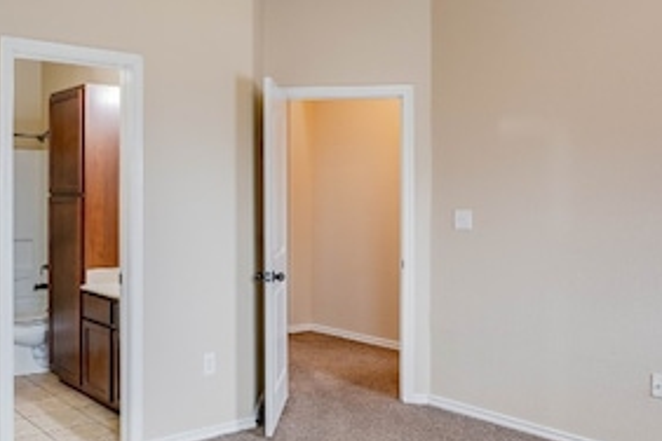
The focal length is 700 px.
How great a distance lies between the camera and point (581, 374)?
397cm

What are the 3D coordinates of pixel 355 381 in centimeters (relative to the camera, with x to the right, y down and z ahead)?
(15, 114, 511)

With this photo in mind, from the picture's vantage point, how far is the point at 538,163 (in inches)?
162

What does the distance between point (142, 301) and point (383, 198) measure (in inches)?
125

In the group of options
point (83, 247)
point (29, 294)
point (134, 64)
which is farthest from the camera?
point (29, 294)

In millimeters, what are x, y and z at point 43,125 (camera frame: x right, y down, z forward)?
(-2482, -818, 5767)

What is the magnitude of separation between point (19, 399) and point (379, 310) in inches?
123

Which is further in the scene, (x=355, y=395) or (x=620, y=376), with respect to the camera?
(x=355, y=395)

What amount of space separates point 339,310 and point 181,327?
9.99ft

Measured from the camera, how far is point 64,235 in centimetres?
461

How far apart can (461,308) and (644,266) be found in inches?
44.4

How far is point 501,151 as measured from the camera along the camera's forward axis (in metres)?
4.26

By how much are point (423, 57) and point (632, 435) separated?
2.45 m

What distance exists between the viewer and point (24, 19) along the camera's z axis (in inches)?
120

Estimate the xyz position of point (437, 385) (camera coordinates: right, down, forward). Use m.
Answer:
(0.65, 1.04, 4.60)

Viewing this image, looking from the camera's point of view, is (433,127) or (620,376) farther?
(433,127)

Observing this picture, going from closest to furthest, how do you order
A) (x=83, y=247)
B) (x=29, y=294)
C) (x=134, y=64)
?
1. (x=134, y=64)
2. (x=83, y=247)
3. (x=29, y=294)

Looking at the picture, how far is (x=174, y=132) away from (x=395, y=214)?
9.85 feet

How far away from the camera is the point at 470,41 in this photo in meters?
4.36

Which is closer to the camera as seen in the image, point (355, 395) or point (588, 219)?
point (588, 219)

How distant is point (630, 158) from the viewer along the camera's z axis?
375 centimetres

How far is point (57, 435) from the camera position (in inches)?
148

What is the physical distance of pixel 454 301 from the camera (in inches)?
178
